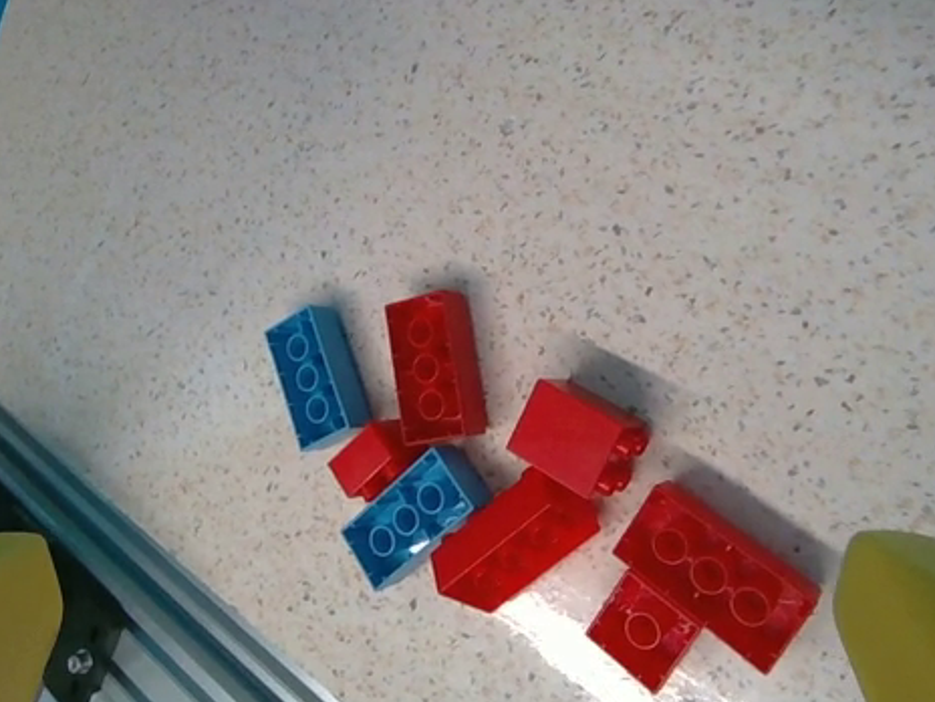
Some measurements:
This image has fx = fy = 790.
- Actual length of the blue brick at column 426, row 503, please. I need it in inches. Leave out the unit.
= 2.7
